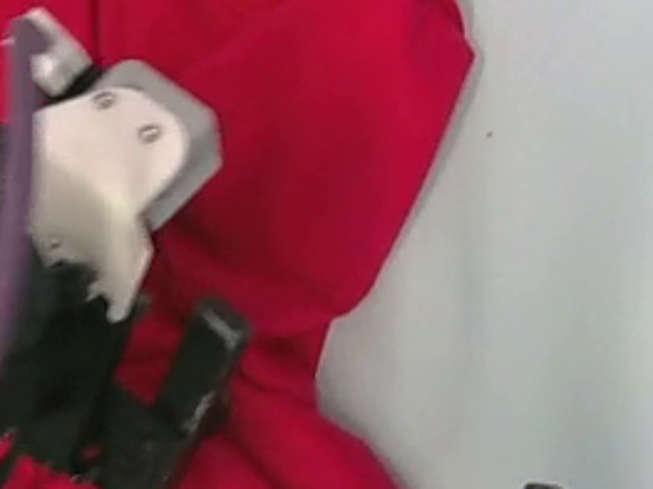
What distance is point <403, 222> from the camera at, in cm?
approx. 43 centimeters
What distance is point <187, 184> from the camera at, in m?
approx. 0.32 meters
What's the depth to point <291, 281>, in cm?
approx. 43 centimeters
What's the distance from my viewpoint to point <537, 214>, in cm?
approx. 42 centimeters
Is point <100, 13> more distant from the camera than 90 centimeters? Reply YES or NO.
NO
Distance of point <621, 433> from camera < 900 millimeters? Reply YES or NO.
YES
